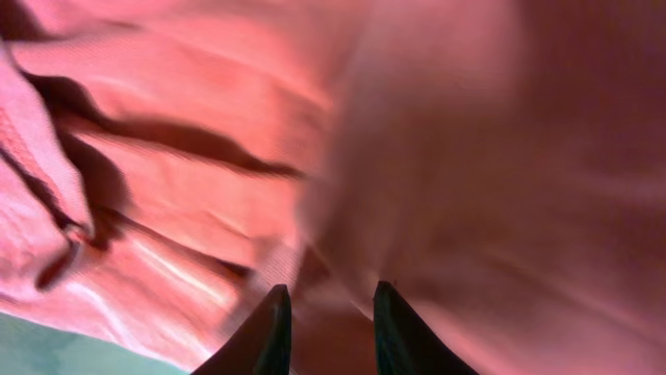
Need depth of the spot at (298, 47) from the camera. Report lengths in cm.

8.9 centimetres

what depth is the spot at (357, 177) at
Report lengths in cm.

9.4 centimetres

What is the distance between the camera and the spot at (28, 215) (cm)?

11.1 centimetres

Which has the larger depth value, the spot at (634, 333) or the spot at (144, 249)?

the spot at (144, 249)

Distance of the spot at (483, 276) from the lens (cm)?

9.3 centimetres

